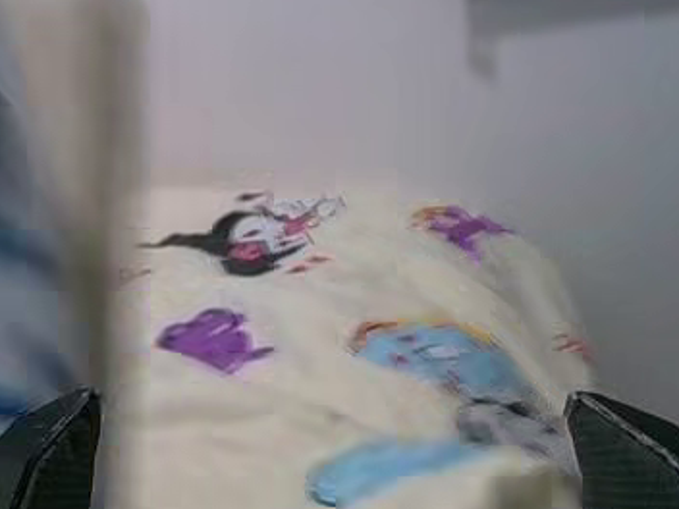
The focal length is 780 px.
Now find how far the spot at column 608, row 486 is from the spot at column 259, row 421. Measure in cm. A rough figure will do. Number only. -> 45
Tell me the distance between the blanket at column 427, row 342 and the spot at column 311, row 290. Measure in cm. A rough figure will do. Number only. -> 18
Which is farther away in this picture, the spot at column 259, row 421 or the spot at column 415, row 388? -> spot at column 415, row 388
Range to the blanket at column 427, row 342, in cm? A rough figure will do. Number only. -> 71
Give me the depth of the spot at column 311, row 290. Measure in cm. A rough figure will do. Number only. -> 86
